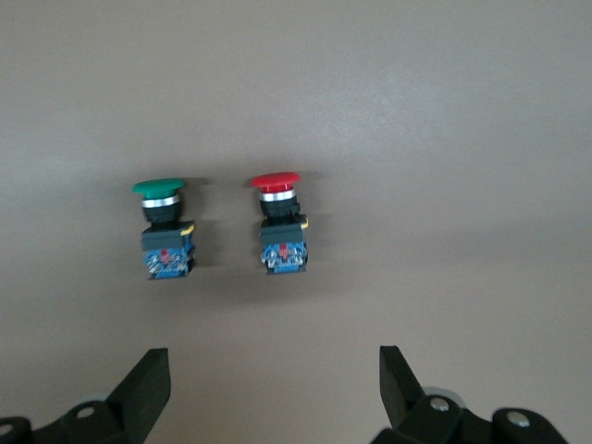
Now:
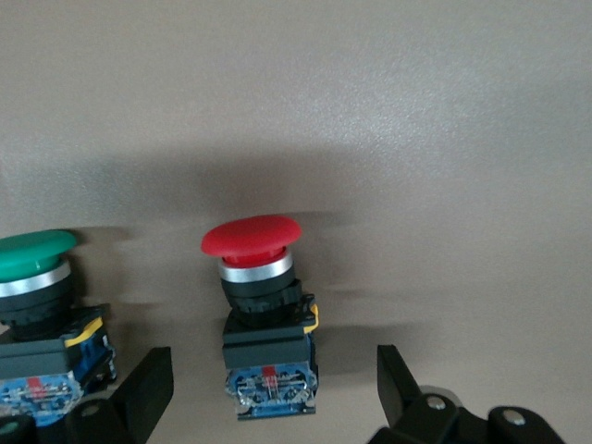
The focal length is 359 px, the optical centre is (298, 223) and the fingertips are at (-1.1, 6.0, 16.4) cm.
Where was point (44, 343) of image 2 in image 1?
[170, 232]
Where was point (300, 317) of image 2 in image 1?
[299, 221]
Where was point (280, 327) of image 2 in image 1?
[289, 224]
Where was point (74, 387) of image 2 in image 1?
[184, 255]
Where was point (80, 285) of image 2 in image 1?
[181, 208]
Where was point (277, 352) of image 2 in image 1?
[287, 237]
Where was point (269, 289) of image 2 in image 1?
[284, 205]
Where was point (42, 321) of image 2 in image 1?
[167, 222]
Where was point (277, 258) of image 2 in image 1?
[288, 190]
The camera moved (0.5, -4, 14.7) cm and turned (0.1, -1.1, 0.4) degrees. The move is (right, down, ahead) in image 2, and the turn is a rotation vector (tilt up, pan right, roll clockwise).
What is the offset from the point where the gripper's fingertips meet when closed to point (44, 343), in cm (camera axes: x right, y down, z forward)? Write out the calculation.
Same point in image 1: (170, 232)
Lens distortion: small
Without the rotation = (170, 232) rotated by (-0.1, 1.1, -0.4) degrees = (178, 233)
Disparity in x = 178 - 44 = 134 px
Pixels from centre = 178 - 298 = -120 px
Depth = (focal length * move right - pixels from centre * move ahead) / disparity = (359 * 0.5 - (-120) * 14.7) / 134 = (179.5 - (-1764)) / 134 = 1943.5 / 134 = 14.5 cm
Right of the camera ~ -10.4 cm
Down from the camera ~ 4.9 cm
From the fingertips = (right, down, depth) - fingertips = (-10.4, 4.9, 14.5) - (-1.1, 6.0, 16.4) = (-9.3, -1.1, -1.9) cm
Between the fingers? no
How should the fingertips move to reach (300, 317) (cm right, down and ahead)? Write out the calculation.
Same point in image 1: (299, 221)
Lens distortion: small
Without the rotation = (299, 221) rotated by (-0.1, 1.1, -0.4) degrees = (306, 222)
Disparity in y = 222 - 317 = -95 px
Pixels from centre = 222 - 223 = -1 px
Depth = (focal length * move down - pixels from centre * move ahead) / disparity = (359 * (-4) - (-1) * 14.7) / (-95) = (-1436 - (-14.7)) / (-95) = -1421.3 / (-95) = 15.0 cm
Right of the camera = (x - centre x) * depth / focal length = (300 - 298) * 15.0 / 359 = 0.1 cm
Down from the camera = (y - centre y) * depth / focal length = (317 - 223) * 15.0 / 359 = 3.9 cm
From the fingertips = (right, down, depth) - fingertips = (0.1, 3.9, 15.0) - (-1.1, 6.0, 16.4) = (1.2, -2.1, -1.4) cm
Between the fingers? no
